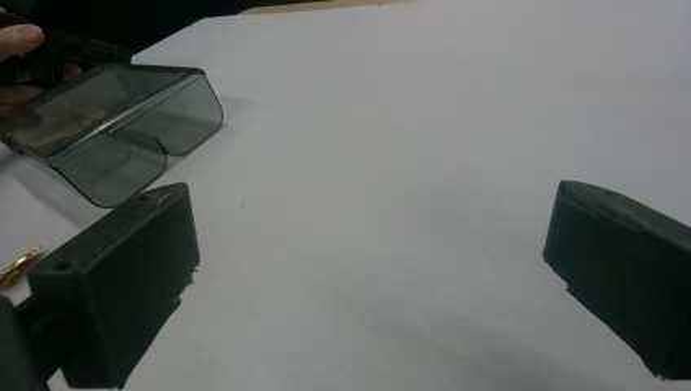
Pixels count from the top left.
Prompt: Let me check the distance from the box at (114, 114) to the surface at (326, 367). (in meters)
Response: Approx. 0.219 m.

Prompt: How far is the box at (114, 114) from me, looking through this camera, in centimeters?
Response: Approx. 23.9 cm.

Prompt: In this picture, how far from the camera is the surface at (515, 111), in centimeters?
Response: Approx. 21.5 cm.

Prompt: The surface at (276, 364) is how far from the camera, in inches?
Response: Approx. 5.4 in.

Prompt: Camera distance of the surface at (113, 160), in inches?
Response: Approx. 9.5 in.

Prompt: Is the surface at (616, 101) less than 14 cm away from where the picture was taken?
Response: No.

